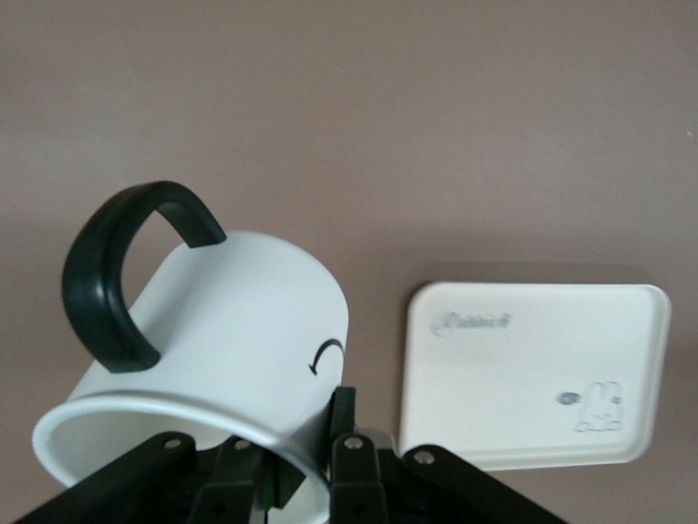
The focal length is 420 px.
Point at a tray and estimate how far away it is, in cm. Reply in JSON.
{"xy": [533, 371], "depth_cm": 48.4}
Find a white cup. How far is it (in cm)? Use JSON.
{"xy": [241, 328], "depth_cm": 12.7}
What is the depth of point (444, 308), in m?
0.456
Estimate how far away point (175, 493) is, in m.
0.099
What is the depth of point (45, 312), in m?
0.405
